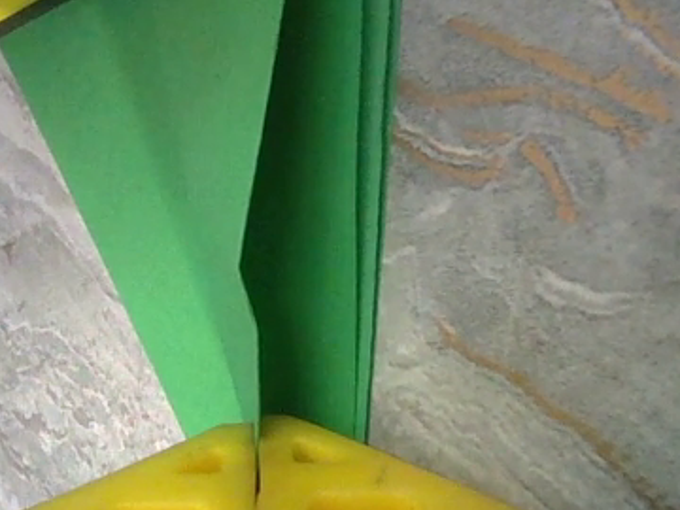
distance from camera to the point at <380, 269> (mm) ... 86
straight-line distance the point at <380, 269> to the point at <340, 114> (mm) ... 18
depth reading for the point at <512, 40> (mm) ... 71
depth margin the point at <133, 116> over the point at <340, 114> (mm) ... 25
the point at <371, 407> observed depth (mm) ... 90
the point at <352, 342> camera range (mm) ... 89
the point at <458, 475> z-depth (mm) ... 84
